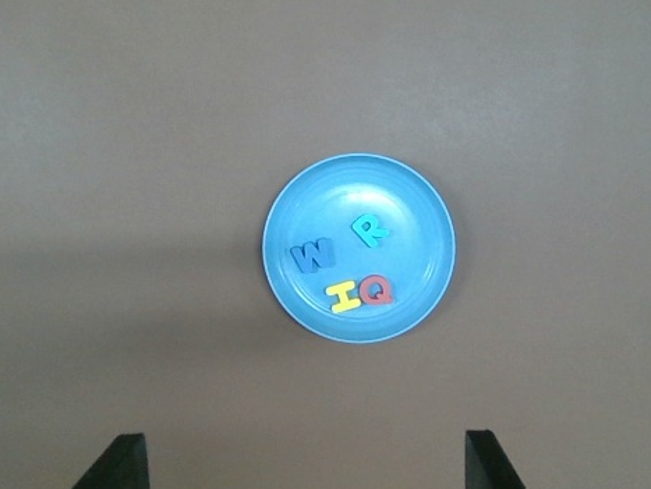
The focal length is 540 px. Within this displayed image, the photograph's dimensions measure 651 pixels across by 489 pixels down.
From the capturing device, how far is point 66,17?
0.560m

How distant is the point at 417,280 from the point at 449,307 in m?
0.047

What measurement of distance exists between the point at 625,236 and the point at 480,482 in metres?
0.517

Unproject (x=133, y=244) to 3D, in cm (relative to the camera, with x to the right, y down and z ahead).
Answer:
(-20.7, 0.0, 58.8)

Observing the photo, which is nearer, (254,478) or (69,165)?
(69,165)

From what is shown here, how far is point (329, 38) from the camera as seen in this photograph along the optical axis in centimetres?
54.8

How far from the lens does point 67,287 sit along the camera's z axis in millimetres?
598

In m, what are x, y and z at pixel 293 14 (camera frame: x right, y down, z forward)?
(-0.032, -0.234, 0.547)

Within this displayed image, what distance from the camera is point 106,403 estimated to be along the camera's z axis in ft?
2.014

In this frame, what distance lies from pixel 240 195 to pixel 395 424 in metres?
0.304

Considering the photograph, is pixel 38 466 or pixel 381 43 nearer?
pixel 381 43

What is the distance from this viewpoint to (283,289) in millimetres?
569

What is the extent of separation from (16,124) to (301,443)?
0.464 meters

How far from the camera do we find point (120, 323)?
601 millimetres

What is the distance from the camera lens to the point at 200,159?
57.2cm

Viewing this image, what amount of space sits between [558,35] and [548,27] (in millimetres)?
13

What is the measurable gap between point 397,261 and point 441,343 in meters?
0.103

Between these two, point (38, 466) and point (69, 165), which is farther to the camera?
point (38, 466)

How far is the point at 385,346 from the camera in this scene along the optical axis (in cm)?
58.9

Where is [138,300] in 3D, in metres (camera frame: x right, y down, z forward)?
(-0.204, 0.061, 0.596)

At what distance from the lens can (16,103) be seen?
57.4 centimetres
